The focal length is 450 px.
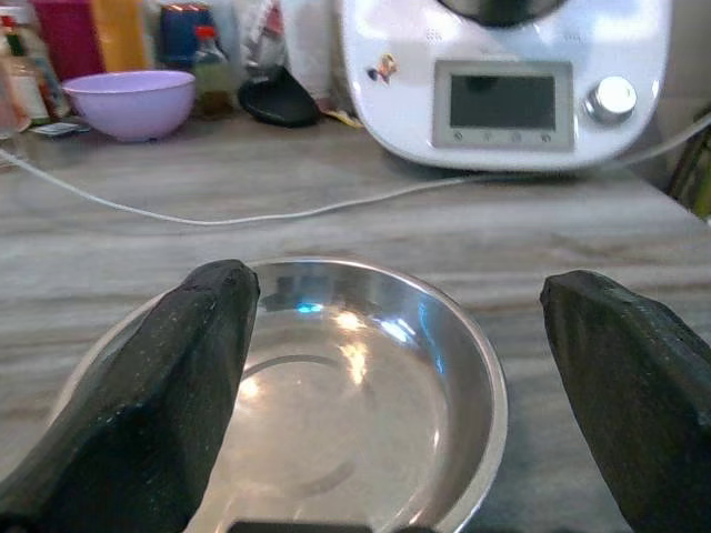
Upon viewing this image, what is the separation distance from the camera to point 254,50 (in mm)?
596

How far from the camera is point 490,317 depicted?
0.785 feet

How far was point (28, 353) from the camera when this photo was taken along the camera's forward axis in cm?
21.8

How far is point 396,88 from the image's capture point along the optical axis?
40.9cm

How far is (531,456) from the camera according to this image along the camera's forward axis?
0.168 m

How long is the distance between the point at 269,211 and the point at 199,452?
0.979 feet

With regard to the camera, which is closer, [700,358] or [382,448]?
[700,358]

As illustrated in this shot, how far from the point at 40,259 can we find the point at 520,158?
37.4 cm

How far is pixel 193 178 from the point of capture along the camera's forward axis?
0.424m

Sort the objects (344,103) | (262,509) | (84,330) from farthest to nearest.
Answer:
(344,103) > (84,330) > (262,509)

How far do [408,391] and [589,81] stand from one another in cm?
34.9

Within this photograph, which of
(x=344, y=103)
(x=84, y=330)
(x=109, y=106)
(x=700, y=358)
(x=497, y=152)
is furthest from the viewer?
(x=344, y=103)

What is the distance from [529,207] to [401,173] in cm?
12.3

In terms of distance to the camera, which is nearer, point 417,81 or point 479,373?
point 479,373

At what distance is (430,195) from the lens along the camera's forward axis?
0.387 metres

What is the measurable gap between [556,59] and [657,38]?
87 mm

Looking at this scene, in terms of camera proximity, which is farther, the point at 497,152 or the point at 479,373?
the point at 497,152

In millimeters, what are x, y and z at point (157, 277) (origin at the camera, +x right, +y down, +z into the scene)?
(-122, 11, 277)

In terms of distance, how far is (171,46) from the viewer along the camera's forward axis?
59.0cm

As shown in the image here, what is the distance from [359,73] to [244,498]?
368 mm

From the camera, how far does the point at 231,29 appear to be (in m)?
0.600

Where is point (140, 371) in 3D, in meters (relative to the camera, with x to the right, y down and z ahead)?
(-0.029, 0.015, 0.060)

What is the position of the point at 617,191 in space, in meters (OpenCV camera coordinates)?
(0.229, -0.060, 0.391)
